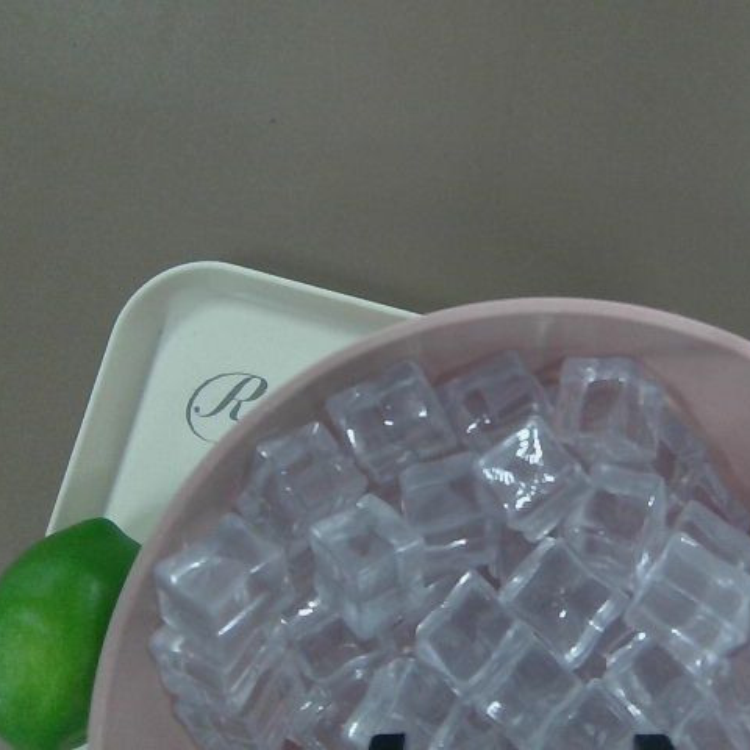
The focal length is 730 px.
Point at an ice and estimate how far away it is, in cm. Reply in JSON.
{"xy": [528, 472], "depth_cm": 18.7}
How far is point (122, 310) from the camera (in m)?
0.26
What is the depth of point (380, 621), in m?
0.18
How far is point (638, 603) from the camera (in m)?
0.18
